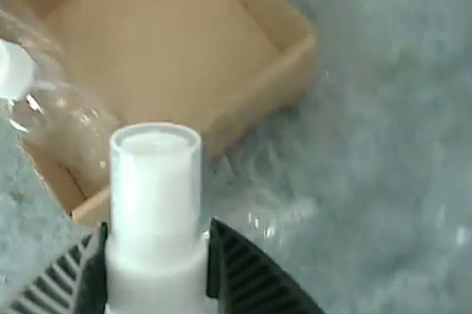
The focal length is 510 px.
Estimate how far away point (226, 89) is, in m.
0.327
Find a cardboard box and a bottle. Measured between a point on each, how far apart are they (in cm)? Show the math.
Cardboard box: pixel (168, 24), depth ~ 34.8 cm
Bottle: pixel (56, 115), depth ~ 26.7 cm
Offset in the image plane ~ 9.2 cm
Depth offset = 34.8 - 26.7 = 8.1 cm
Distance = sqrt(offset in the image plane**2 + depth offset**2) = sqrt(9.2**2 + 8.1**2) = 12.3 cm
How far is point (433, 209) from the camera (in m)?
0.284
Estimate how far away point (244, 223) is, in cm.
30.4
